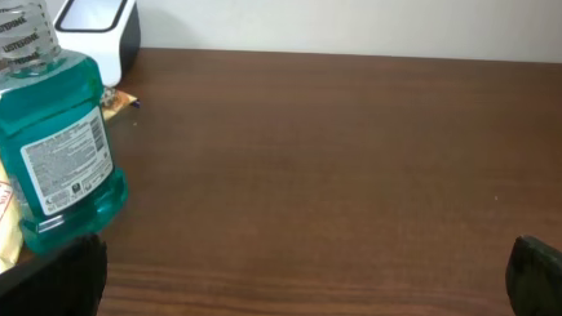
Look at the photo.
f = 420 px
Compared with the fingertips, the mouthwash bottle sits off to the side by 16 centimetres to the left.
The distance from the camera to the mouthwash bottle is 25 centimetres.
